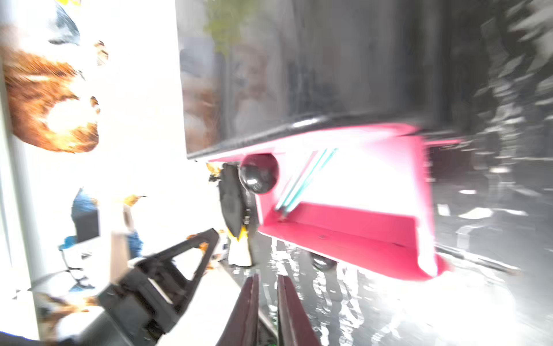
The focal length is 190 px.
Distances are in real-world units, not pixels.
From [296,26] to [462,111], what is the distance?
0.611ft

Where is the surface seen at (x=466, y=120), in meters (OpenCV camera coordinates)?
(0.167, -0.044, 0.163)

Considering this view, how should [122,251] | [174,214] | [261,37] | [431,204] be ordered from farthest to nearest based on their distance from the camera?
[174,214] → [122,251] → [431,204] → [261,37]

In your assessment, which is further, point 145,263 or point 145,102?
point 145,102

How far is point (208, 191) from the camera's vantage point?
1.973ft

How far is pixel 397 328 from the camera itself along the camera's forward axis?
21.6 cm

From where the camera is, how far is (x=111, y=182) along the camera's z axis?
460 millimetres

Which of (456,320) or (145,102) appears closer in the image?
(456,320)

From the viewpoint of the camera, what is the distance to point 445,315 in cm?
18.3

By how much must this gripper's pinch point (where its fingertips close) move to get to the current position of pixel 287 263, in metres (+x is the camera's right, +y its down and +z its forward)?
(0.034, 0.102, 0.265)

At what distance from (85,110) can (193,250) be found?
0.422m

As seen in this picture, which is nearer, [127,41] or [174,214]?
[127,41]

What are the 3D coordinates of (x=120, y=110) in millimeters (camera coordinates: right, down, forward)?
(-349, -143, 456)

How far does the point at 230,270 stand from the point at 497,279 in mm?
531

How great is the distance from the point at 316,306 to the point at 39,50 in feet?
2.224

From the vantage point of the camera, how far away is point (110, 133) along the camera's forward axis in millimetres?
452

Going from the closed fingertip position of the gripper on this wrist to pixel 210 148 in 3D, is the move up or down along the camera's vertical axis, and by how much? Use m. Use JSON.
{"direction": "up", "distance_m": 0.068}

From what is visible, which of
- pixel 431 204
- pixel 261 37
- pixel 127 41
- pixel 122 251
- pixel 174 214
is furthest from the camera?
pixel 174 214

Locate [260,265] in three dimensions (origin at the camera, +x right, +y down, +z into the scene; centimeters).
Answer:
(-1.7, 18.6, 43.2)

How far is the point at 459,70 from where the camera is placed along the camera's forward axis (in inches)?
6.46

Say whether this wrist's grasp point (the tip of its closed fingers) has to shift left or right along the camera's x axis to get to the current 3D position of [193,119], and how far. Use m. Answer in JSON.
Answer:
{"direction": "left", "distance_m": 0.059}

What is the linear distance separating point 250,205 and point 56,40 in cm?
50.1

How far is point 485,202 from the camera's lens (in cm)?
15.8

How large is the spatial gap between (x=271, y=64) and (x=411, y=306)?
26.1 centimetres

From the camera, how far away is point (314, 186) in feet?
0.702

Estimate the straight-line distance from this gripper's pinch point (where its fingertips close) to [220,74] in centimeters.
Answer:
10.9

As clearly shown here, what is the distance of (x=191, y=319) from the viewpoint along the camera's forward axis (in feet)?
2.004
